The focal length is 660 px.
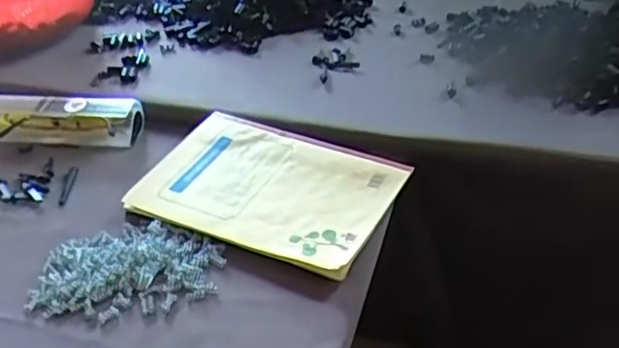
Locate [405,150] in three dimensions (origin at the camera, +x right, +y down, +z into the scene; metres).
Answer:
(0.087, -0.022, 0.594)

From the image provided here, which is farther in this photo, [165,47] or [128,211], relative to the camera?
[165,47]

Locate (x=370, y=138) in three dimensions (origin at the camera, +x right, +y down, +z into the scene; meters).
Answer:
(0.057, -0.033, 0.616)

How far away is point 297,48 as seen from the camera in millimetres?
785

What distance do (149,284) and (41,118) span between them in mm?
266

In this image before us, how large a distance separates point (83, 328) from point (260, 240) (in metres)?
0.14

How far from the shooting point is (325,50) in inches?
30.15

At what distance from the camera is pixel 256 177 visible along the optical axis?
58.2 cm

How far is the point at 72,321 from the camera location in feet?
1.56

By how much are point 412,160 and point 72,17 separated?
1.681ft

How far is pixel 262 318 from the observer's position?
469 millimetres

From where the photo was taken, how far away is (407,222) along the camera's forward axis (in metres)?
0.62

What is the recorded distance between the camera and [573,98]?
64.8 cm

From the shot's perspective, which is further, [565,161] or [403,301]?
[403,301]

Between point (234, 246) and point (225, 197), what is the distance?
5.5 cm

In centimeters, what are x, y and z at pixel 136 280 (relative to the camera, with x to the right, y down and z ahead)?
(-12.9, 7.9, 49.6)

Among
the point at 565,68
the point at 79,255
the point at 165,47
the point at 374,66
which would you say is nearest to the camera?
the point at 79,255

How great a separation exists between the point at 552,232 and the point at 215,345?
357 mm

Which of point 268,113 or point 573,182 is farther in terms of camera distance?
point 268,113

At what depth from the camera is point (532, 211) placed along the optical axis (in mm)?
611

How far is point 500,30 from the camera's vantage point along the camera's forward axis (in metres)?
0.74

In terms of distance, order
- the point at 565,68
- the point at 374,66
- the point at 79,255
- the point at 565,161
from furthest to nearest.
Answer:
the point at 374,66 > the point at 565,68 > the point at 565,161 > the point at 79,255

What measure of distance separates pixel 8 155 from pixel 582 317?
62.1 centimetres
